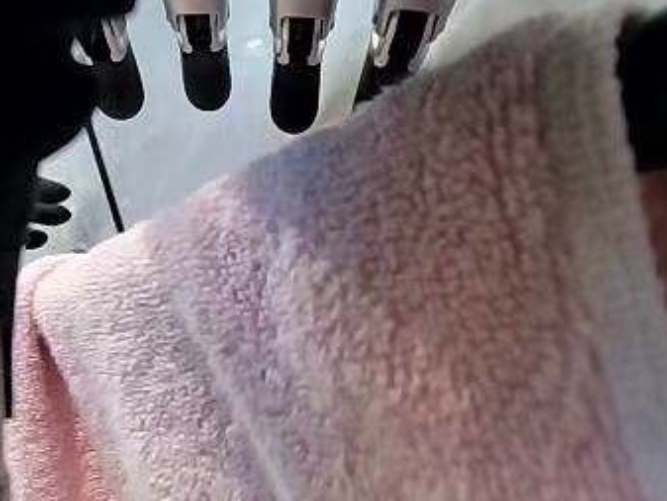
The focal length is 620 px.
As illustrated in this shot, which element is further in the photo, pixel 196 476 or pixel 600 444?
pixel 196 476

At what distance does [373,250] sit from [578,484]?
0.04 metres

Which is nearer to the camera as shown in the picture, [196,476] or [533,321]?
[533,321]

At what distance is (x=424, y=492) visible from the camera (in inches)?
3.75

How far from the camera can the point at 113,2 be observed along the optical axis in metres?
0.06

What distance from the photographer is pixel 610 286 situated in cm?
8.2

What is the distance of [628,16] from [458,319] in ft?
0.15

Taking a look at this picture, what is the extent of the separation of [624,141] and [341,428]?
58 millimetres

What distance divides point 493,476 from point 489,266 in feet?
0.10

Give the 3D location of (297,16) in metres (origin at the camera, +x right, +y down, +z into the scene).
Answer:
(-0.010, -0.061, 0.164)

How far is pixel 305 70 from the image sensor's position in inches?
7.03

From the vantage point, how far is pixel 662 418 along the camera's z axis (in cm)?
8.3

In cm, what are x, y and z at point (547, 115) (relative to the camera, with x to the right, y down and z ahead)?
(2.2, -1.4, 7.0)

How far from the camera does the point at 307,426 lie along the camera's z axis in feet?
0.33

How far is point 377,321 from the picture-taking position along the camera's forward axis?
0.10 meters

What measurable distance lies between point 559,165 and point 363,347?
1.51 inches

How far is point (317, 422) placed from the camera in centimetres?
10.1

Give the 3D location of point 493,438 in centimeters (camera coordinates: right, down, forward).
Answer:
(2.1, 2.6, 9.0)

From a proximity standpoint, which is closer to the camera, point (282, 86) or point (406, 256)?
point (406, 256)

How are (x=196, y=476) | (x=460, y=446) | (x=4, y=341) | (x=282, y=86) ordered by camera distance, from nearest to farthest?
(x=4, y=341), (x=460, y=446), (x=196, y=476), (x=282, y=86)

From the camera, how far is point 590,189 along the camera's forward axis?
0.214ft

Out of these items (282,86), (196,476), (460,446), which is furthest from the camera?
(282,86)
